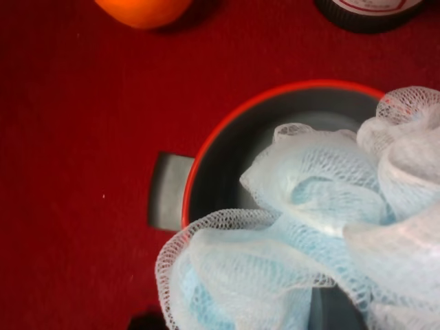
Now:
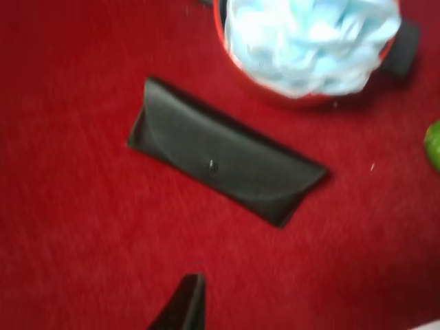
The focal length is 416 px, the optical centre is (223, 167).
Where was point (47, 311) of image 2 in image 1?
out of view
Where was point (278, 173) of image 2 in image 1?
out of view
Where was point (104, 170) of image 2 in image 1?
out of view
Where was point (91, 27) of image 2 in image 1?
[51, 247]
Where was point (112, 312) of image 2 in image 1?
out of view
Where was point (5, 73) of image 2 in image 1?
out of view
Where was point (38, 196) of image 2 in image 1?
out of view
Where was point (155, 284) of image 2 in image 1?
out of view
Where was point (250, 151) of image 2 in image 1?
out of view
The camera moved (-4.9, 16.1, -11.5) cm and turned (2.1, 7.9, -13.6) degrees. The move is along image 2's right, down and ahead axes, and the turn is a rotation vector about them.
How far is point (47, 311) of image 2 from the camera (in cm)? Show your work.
Same point in image 1: out of view, so can't triangulate
Estimated depth ≈ 36.3 cm
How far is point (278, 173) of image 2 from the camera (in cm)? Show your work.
Same point in image 1: out of view, so can't triangulate
Estimated depth ≈ 34.8 cm
